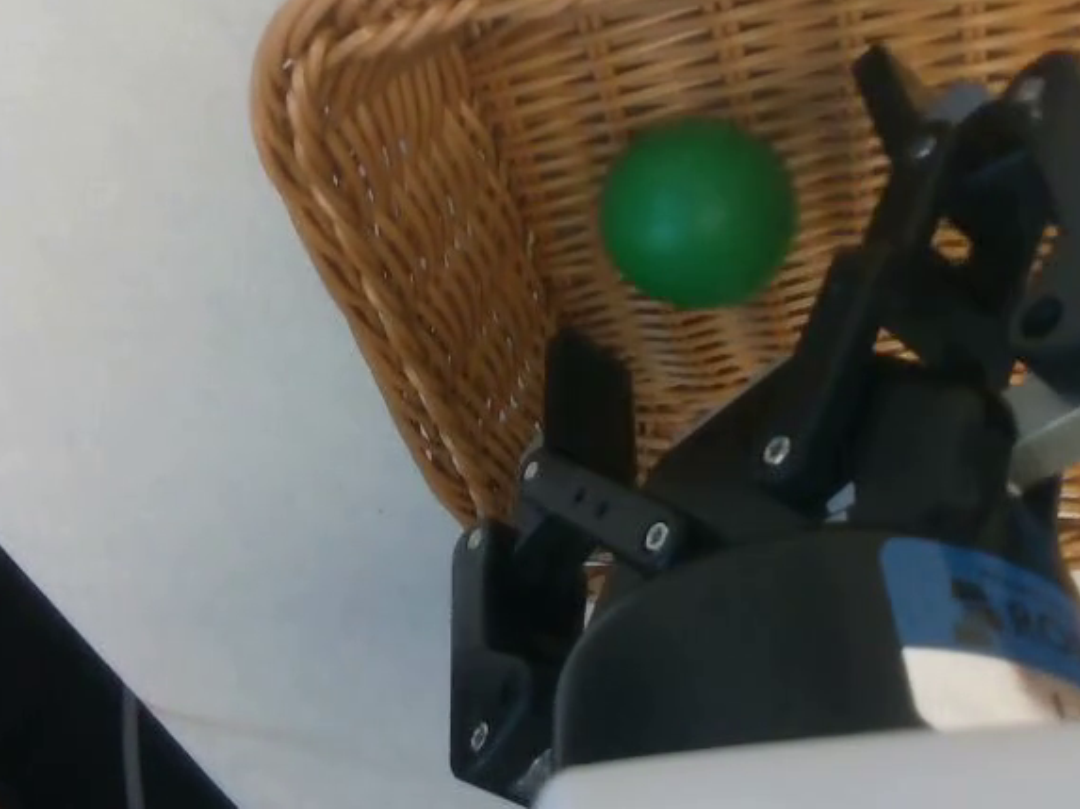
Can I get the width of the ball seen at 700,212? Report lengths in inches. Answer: 1.8 in
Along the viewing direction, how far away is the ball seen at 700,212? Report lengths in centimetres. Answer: 24.9 cm
